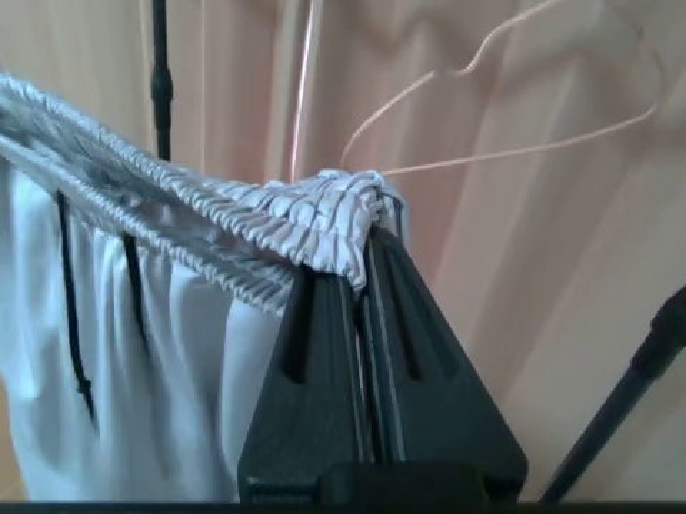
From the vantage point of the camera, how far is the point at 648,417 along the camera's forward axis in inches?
28.58

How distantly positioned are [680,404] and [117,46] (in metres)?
1.079

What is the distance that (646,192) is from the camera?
0.570 m

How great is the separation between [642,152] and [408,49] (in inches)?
12.18

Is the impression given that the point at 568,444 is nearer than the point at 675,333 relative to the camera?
No

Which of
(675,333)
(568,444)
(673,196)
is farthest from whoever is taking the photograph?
(568,444)

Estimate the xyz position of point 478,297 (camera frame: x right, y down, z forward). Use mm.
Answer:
(214, 65, 750)

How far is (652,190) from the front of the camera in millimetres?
567

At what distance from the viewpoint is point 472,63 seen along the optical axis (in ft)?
1.826

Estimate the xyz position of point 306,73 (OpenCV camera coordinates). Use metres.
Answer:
(-0.053, -0.264, 0.666)

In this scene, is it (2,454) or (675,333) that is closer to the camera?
(675,333)

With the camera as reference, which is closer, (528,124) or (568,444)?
(528,124)

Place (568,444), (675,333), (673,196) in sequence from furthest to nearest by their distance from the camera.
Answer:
(568,444)
(673,196)
(675,333)

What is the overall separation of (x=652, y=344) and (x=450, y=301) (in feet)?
1.249

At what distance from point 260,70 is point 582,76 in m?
0.451

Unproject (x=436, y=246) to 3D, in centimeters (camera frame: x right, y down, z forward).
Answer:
(14.4, -1.6, 73.0)

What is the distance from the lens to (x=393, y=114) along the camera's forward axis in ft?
2.210

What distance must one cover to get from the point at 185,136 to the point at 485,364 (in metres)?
0.684

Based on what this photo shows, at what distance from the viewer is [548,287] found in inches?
27.07

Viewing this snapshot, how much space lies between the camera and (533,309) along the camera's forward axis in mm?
715

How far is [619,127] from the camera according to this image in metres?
0.545

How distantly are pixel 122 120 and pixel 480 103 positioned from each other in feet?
2.284

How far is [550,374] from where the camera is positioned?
75.7 centimetres
